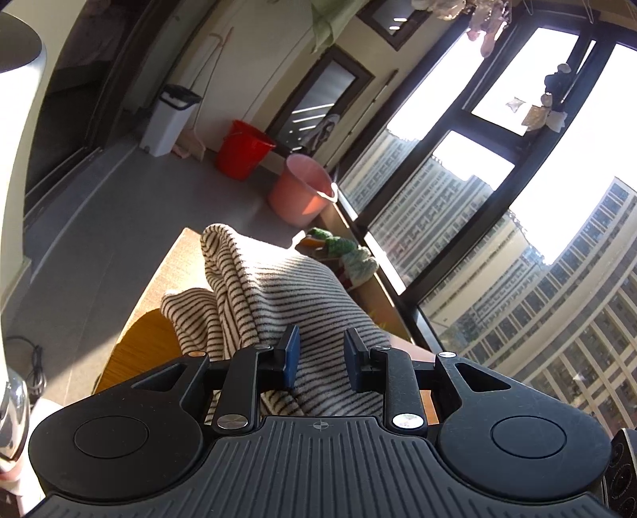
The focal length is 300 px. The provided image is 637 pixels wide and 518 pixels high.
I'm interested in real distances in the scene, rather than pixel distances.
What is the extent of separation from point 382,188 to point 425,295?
796 millimetres

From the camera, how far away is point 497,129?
121.0cm

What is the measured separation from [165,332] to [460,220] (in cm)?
144.7

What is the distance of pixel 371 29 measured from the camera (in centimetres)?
170.6

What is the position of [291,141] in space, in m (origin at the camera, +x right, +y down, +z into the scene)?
(-0.217, -0.925, 2.159)

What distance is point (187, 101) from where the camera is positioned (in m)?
1.304

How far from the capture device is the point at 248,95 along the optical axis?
71.38 inches

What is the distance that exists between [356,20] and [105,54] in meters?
1.728

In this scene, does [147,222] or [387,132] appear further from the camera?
[387,132]

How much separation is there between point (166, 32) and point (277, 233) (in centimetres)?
148.7

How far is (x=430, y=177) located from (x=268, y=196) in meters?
1.046

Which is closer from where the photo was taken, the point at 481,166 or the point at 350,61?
the point at 481,166

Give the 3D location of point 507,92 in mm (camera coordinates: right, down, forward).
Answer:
(1059, -945, 1211)

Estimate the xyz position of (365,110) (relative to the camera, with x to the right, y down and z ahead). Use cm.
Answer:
(36.5, -118.1, 209.9)

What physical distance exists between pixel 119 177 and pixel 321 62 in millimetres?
1603

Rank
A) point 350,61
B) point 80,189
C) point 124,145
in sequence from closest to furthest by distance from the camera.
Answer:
point 80,189 → point 124,145 → point 350,61

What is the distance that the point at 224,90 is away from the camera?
5.632ft

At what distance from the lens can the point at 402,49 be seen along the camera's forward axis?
1829 mm

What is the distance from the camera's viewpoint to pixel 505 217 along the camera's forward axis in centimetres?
115.3

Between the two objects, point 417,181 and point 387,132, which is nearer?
point 417,181

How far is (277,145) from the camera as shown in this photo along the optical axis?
7.055 ft

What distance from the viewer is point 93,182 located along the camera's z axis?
2.969ft

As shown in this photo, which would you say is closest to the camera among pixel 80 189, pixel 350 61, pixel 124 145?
pixel 80 189
